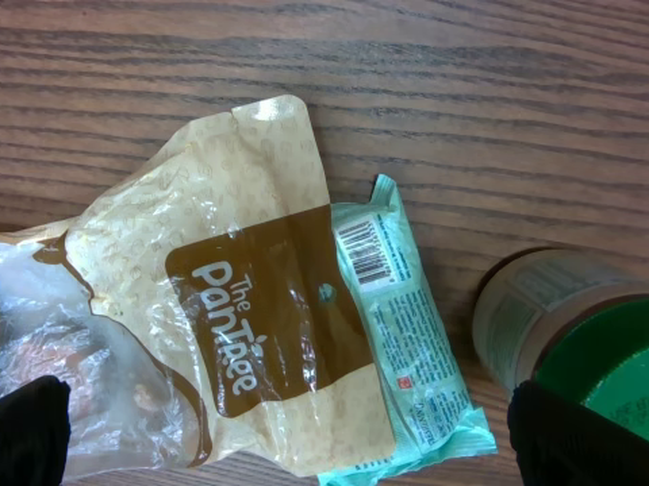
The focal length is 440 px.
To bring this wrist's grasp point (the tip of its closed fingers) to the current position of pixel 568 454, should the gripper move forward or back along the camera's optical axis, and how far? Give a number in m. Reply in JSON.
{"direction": "back", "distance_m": 0.018}

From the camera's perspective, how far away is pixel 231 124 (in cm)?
15.8

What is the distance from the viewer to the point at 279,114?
0.161 meters

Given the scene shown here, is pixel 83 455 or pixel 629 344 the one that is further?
pixel 83 455

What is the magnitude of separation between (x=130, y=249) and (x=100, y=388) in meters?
0.070

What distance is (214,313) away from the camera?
6.15 inches

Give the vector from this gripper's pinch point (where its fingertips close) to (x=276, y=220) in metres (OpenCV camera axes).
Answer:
(-0.012, -0.043, 0.064)

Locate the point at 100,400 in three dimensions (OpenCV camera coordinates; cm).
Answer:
(-9.6, 6.8, 18.2)

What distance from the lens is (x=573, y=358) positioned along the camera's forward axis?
0.131 m

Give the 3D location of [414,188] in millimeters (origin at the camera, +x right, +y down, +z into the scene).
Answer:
(38, -23, 189)

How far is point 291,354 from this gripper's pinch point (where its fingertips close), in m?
0.071

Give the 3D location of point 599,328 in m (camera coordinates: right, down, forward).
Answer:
(0.080, 0.025, 0.131)

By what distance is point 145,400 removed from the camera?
0.170 metres

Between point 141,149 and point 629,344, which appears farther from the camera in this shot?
point 141,149

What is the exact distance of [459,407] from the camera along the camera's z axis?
18.5cm

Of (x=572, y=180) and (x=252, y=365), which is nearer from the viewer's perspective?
(x=252, y=365)

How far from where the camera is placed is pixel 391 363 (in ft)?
0.608

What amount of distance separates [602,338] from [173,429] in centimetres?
15.3

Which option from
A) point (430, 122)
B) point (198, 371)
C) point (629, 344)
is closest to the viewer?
point (629, 344)

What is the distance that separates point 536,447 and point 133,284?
0.133 metres

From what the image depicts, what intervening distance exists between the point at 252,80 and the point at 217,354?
10.9 centimetres

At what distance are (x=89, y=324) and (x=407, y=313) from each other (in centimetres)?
13.1

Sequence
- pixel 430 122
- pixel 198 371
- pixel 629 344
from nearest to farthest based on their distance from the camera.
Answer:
pixel 629 344, pixel 198 371, pixel 430 122

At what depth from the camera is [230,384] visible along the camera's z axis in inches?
6.43

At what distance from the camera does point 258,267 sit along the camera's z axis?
0.157m

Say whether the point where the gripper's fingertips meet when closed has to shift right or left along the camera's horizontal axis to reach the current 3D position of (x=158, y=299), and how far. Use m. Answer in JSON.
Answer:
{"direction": "left", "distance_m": 0.054}

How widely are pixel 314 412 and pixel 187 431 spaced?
0.167ft
